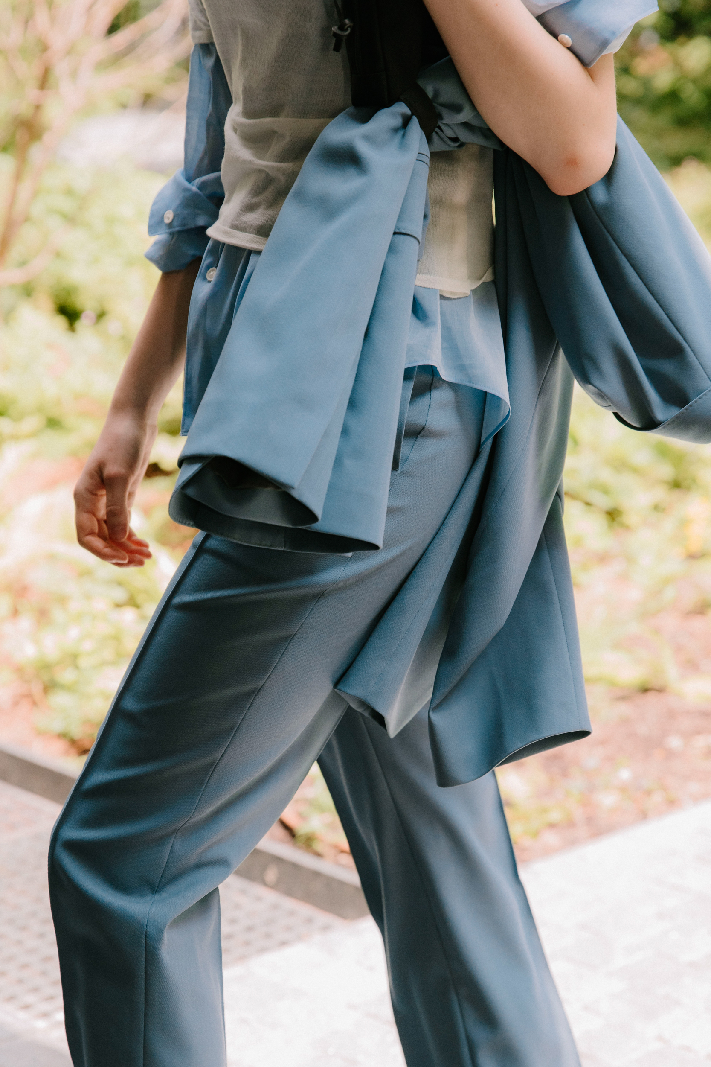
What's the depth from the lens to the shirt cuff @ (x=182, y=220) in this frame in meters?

1.81

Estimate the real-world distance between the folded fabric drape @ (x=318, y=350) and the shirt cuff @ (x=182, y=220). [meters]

0.43

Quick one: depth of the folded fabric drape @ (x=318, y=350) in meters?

1.45

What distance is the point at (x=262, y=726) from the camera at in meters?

1.60

